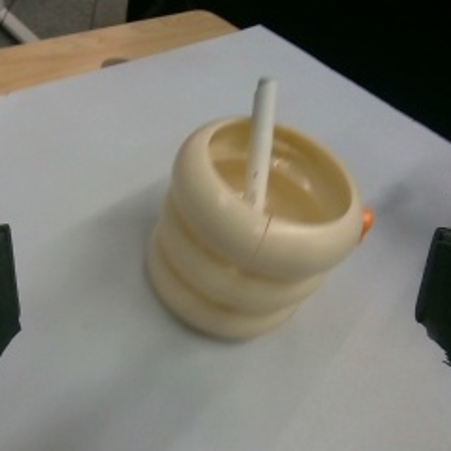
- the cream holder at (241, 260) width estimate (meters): 0.127
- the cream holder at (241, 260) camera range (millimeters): 188
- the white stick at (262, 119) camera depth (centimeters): 21.0
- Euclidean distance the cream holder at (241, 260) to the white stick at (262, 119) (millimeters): 75
